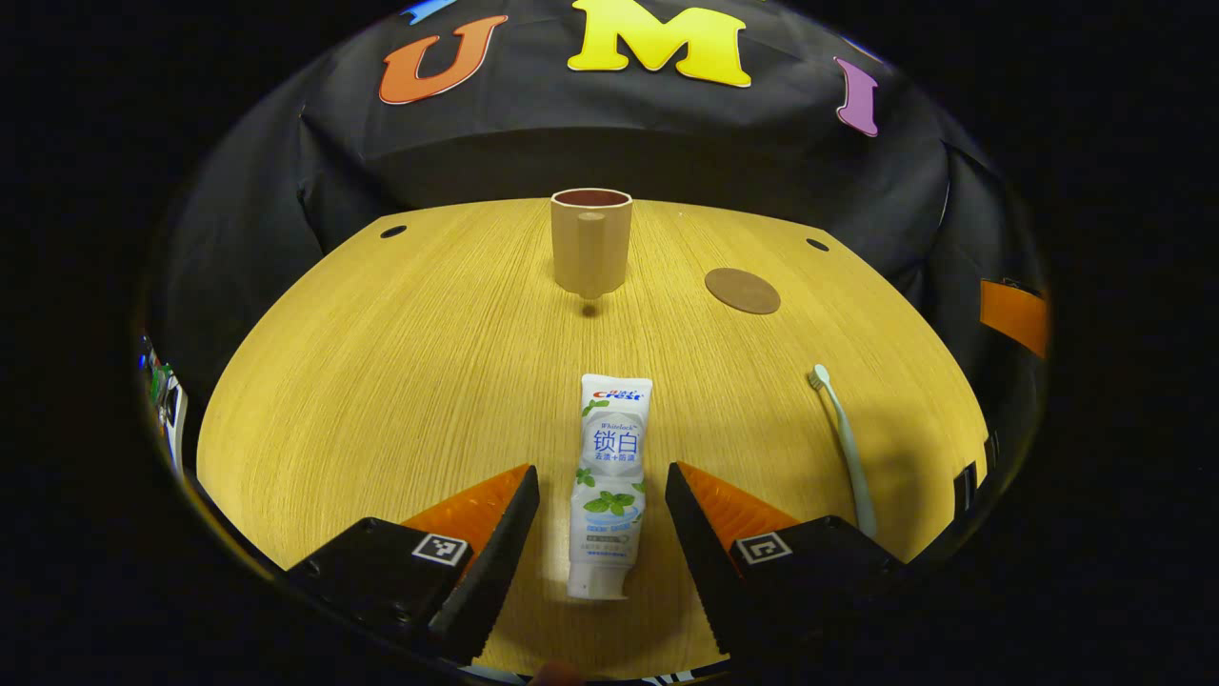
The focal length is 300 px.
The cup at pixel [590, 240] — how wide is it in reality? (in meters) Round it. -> 0.07 m
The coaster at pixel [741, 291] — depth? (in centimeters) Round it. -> 31 cm
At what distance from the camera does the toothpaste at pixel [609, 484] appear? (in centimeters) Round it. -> 14 cm
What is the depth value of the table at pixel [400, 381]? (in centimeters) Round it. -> 20 cm
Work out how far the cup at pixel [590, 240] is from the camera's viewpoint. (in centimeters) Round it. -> 22 cm
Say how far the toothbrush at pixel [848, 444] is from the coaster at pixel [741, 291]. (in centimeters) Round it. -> 21 cm
